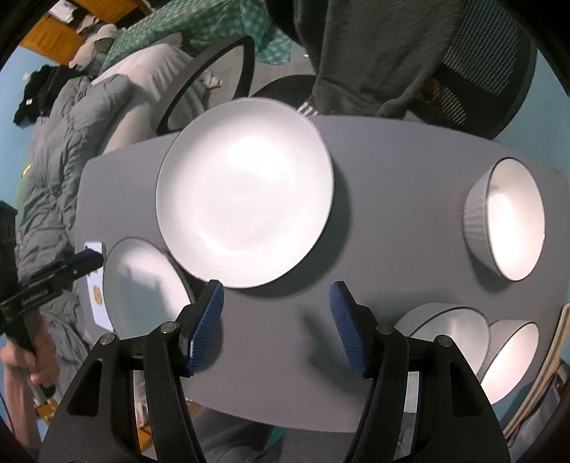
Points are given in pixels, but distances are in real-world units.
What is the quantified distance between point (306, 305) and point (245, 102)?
0.592 ft

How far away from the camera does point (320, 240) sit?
0.184 metres

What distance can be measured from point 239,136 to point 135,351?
0.562 ft

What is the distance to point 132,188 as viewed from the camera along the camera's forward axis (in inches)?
9.29

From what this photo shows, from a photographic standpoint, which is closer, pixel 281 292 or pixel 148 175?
pixel 281 292

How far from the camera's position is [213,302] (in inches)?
3.79

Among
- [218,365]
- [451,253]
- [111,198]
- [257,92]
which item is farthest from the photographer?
[257,92]

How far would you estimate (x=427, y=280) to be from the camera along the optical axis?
161 mm

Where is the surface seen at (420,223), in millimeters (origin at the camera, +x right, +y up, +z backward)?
(126, 8, -164)

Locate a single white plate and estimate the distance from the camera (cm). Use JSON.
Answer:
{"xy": [141, 285], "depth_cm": 22.3}

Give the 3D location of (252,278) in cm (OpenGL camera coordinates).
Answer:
(-1.9, -3.5, -16.4)

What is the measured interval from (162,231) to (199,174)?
0.202ft

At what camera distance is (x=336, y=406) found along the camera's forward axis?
0.176 m

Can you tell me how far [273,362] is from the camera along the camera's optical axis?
19.2 centimetres

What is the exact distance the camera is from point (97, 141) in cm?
52.7

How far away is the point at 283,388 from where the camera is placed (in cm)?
19.0

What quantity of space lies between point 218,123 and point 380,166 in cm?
14.6

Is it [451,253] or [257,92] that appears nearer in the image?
[451,253]
